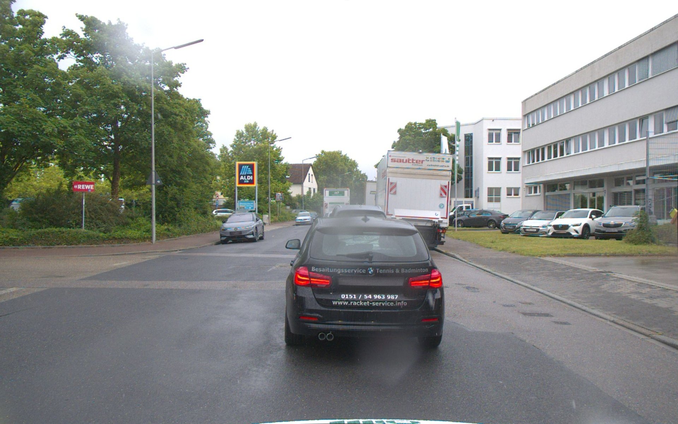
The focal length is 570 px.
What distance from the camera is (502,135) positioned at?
74.7m

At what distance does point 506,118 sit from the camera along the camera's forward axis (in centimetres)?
7467

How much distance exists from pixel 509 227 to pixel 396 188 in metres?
13.5

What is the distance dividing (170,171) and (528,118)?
134 feet

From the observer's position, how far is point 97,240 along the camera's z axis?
23571mm

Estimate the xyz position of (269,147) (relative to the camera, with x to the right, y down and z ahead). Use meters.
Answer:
(-9.10, -7.08, 69.37)

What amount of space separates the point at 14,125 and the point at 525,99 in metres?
50.0

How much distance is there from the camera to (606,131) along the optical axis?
142ft

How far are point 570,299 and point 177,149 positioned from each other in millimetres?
25216

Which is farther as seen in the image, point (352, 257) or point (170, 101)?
point (170, 101)

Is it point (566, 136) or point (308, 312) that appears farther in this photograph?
point (566, 136)

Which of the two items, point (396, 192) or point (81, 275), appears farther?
point (396, 192)

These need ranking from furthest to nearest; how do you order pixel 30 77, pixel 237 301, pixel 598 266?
pixel 30 77
pixel 598 266
pixel 237 301

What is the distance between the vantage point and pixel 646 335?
305 inches

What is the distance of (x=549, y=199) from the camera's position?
5412cm

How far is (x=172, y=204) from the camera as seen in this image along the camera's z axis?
31.4 meters

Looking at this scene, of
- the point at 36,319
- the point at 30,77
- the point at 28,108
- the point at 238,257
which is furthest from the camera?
the point at 30,77

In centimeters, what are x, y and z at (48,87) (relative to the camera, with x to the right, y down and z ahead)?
(-1215, -473, 2345)

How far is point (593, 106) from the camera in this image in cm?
4475

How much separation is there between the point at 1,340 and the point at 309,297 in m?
3.95

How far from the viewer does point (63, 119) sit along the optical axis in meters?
25.3

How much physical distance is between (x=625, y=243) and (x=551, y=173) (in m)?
28.6

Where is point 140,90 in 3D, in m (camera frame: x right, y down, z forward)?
(-9.43, -5.19, 26.37)
